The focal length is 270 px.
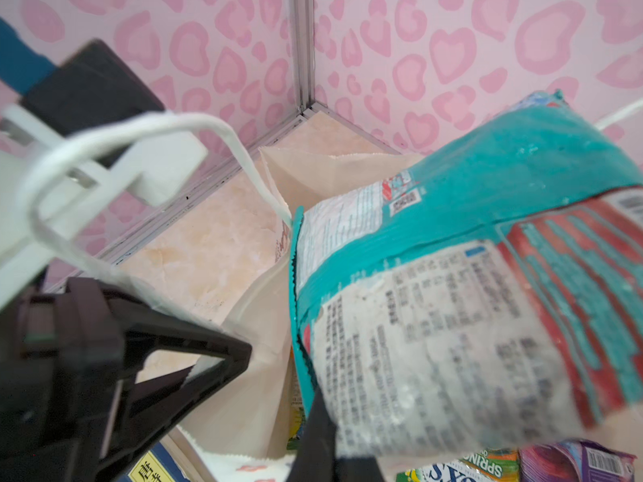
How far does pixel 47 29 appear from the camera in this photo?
31.9 cm

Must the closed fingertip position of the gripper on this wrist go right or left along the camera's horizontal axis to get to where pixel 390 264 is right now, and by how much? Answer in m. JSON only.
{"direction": "right", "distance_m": 0.019}

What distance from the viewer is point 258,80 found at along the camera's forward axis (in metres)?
0.56

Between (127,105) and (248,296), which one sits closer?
(127,105)

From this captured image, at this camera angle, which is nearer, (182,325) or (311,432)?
(311,432)

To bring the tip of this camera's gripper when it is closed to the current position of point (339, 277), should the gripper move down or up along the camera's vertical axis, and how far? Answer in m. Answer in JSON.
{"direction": "up", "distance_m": 0.040}

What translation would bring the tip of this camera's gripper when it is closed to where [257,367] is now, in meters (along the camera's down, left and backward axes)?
(0.023, 0.042, -0.075)

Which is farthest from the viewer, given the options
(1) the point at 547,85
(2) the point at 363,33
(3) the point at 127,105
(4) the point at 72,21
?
(2) the point at 363,33

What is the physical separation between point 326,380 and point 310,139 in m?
0.56

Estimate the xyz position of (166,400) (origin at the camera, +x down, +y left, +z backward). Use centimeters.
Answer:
(7.1, 7.3, -13.0)

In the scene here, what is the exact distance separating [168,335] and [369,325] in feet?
0.29

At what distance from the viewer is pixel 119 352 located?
0.08m

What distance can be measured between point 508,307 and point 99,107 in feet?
0.42

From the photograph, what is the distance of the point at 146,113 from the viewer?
0.10 m

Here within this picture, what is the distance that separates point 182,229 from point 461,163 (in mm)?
479

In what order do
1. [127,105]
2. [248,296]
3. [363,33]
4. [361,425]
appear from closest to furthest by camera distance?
1. [361,425]
2. [127,105]
3. [248,296]
4. [363,33]

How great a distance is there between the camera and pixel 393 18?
434 mm

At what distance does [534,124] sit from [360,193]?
6.8 centimetres

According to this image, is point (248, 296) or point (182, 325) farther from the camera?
point (248, 296)

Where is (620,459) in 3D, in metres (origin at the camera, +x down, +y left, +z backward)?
(0.239, -0.349, -0.296)

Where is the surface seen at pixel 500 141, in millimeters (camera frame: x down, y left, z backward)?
(-34, -65, -95)

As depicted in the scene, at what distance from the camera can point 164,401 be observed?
13.0 cm

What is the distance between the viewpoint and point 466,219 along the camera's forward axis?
0.08m

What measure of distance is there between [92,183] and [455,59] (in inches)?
19.34

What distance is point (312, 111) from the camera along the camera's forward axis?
2.169ft

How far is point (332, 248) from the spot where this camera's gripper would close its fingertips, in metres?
0.05

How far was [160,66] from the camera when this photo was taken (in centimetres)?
41.9
